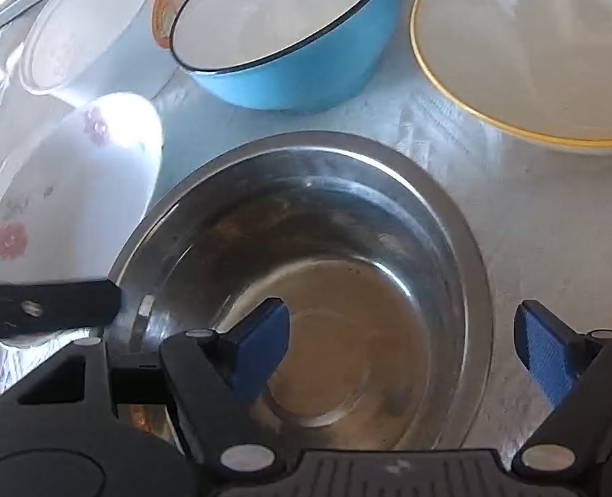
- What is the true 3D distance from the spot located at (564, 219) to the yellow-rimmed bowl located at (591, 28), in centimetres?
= 10.3
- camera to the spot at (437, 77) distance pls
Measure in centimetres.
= 18.1
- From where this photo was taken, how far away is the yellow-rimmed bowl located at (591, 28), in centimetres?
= 20.5
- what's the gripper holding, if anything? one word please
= nothing
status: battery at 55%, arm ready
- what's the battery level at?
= 55%
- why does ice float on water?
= ice is less dense than liquid water, so it floats.
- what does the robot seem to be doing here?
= it seems to be reaching toward a metal bowl among other dishes, maybe to pick it up.
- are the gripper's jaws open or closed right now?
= wide open
